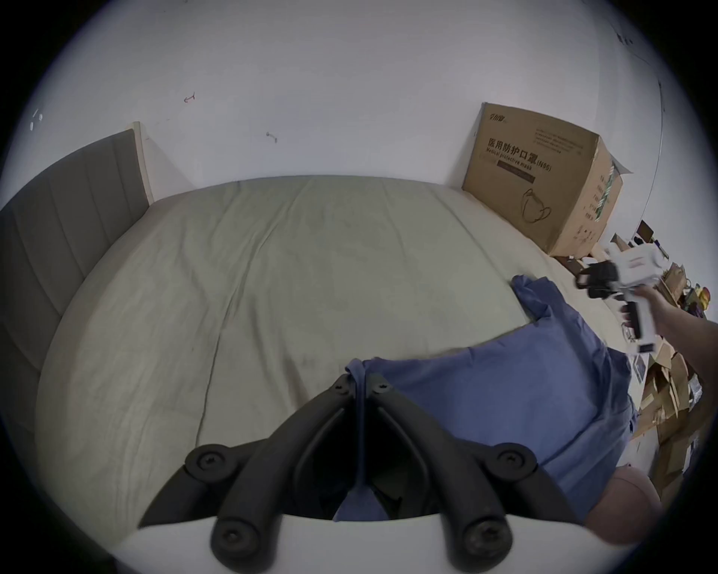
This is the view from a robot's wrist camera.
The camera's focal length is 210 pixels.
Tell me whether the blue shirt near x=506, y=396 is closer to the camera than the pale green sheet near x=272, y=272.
yes
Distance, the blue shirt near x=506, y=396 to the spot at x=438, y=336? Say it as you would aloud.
one hundred twenty-one millimetres
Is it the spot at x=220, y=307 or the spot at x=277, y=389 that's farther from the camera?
the spot at x=220, y=307
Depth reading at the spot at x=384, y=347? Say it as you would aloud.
two hundred forty-seven millimetres
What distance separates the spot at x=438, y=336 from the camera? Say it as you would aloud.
two hundred sixty-five millimetres
